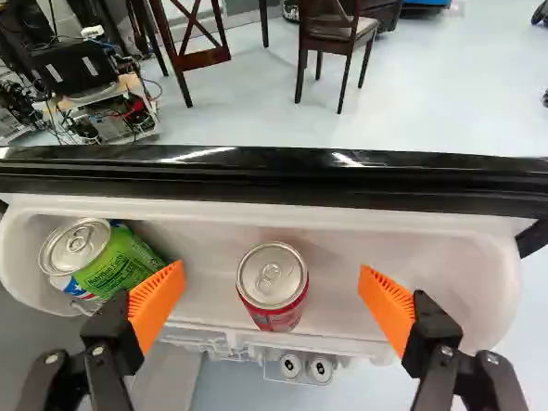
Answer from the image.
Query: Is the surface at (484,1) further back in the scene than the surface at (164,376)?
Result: Yes.
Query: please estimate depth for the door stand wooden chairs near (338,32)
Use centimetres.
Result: 137.3
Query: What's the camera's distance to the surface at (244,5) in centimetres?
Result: 292.2
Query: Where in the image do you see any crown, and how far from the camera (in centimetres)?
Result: Not in the image.
